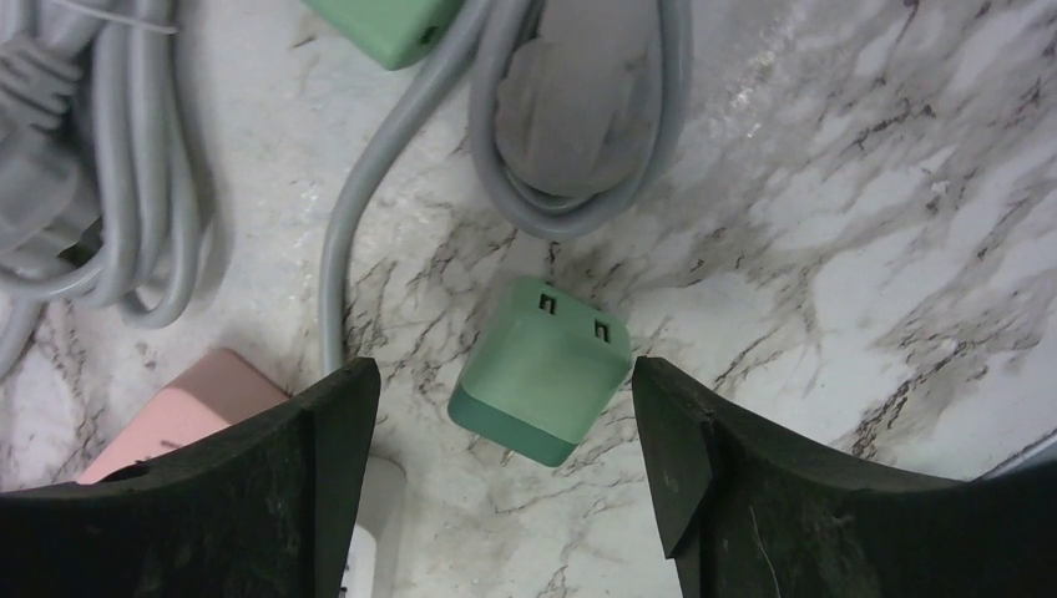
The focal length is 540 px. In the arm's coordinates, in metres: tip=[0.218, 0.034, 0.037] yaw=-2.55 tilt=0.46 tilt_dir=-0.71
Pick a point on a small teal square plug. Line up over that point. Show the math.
Small teal square plug: pixel (549, 361)
Spot straight below the gripper: (508, 365)
Error right in the image ≈ 0.012 m
Error up in the image ≈ 0.002 m
Image right, in the arm's axes = (cos(yaw), sin(yaw)) = (cos(-2.55), sin(-2.55)) = (-0.830, -0.558)
Image up, in the arm's axes = (-sin(yaw), cos(yaw)) = (0.558, -0.830)
Move = error right × image right + error up × image up = 0.012 × (-0.830, -0.558) + 0.002 × (0.558, -0.830) = (-0.009, -0.008) m
Goal = tip + move = (0.218, 0.034) + (-0.009, -0.008) = (0.209, 0.026) m
Distance to move = √((-0.009)² + (-0.008)²) = 0.012 m
Lined up to begin with (within 0.02 m)? 0.012 < 0.02, so yes
